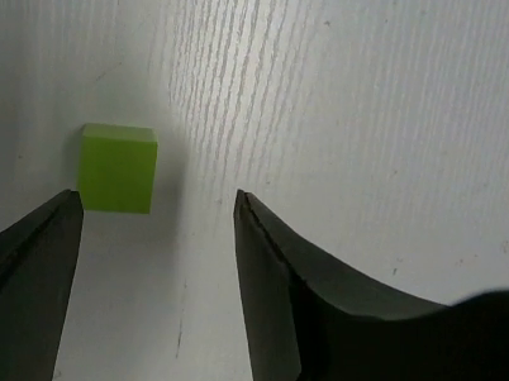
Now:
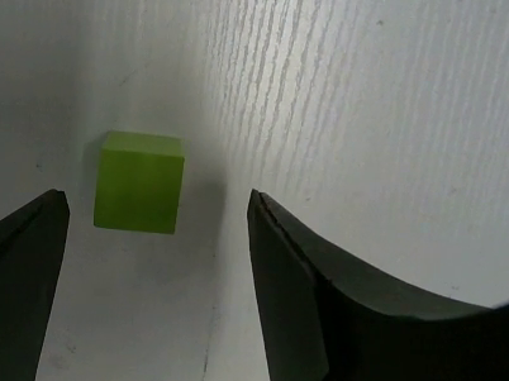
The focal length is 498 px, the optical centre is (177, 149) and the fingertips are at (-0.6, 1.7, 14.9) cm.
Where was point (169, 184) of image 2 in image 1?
[143, 170]
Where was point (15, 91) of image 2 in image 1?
out of view
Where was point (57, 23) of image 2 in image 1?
[38, 24]
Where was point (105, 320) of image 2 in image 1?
[85, 300]
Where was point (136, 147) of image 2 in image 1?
[113, 138]
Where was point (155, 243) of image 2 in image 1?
[129, 223]
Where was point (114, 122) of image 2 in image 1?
[91, 114]
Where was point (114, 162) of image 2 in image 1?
[93, 152]
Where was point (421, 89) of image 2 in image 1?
[364, 82]
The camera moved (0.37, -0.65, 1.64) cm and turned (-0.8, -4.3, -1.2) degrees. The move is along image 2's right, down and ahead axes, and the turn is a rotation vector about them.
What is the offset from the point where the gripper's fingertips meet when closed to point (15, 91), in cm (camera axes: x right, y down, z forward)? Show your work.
In image 1: out of view, so can't triangulate
Depth by eye ≈ 16.3 cm
Right of the camera = (x − centre x) × depth / focal length = (15 − 177) × 16.3 / 498 = -5.3 cm
Down from the camera = (y − centre y) × depth / focal length = (91 − 149) × 16.3 / 498 = -1.9 cm
Offset = (right, down, depth) − fingertips = (-5.3, -1.9, 16.3) − (-0.6, 1.7, 14.9) = (-4.7, -3.6, 1.4) cm
Between the fingers? no
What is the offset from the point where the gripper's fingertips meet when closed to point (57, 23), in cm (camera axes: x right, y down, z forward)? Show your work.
In image 1: (38, 24)
Lens distortion: small
With the camera's turn undone = (38, 24) rotated by (0.8, 4.3, 1.2) degrees = (80, 16)
Parallax in x = 80 − 57 = 23 px
Pixels from centre = 80 − 177 = -97 px
Depth = (focal length × move right − pixels from centre × move ahead) / parallax = (498 × 0.37 − (-97) × 1.64) / 23 = (184.26 − (-159.08)) / 23 = 343.34 / 23 = 14.9 cm
Right of the camera = (x − centre x) × depth / focal length = (57 − 177) × 14.9 / 498 = -3.6 cm
Down from the camera = (y − centre y) × depth / focal length = (23 − 149) × 14.9 / 498 = -3.8 cm
Offset = (right, down, depth) − fingertips = (-3.6, -3.8, 14.9) − (-0.6, 1.7, 14.9) = (-3.0, -5.5, 0.0) cm
Between the fingers? no
